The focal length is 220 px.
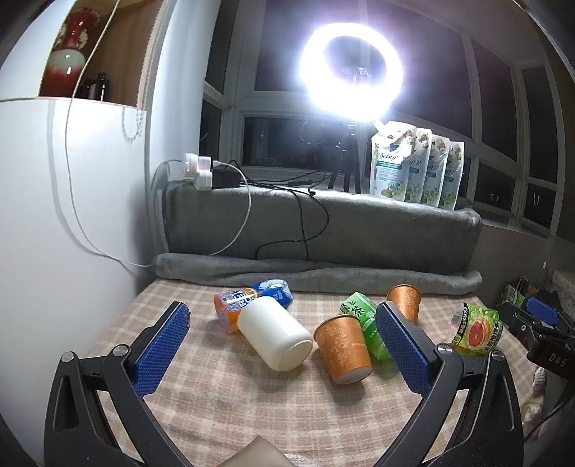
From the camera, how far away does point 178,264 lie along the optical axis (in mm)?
438

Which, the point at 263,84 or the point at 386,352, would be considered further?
the point at 263,84

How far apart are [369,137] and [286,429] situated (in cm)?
125.8

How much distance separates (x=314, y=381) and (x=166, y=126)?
25.34 inches

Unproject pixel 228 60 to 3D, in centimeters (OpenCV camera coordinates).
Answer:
(-30.3, -96.7, 88.2)

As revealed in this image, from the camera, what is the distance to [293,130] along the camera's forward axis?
1113 mm

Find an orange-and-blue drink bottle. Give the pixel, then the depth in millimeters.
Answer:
(249, 296), 331 millimeters

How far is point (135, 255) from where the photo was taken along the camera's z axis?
43.5cm

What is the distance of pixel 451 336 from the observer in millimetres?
289

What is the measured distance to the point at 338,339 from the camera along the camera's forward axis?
0.260 metres

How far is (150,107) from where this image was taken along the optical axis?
0.383 metres

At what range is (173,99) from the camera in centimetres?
46.6

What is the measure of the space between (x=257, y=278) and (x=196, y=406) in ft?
0.946

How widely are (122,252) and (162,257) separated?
98 mm

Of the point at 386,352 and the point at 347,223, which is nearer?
the point at 386,352

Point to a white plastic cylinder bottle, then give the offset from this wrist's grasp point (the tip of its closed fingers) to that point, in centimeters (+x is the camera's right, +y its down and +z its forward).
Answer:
(275, 338), offset (-1.0, 8.6, 12.1)

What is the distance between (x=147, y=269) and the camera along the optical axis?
482 mm

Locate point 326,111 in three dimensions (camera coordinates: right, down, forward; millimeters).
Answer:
(227, -678, 1026)

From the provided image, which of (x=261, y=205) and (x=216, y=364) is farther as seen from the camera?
(x=261, y=205)
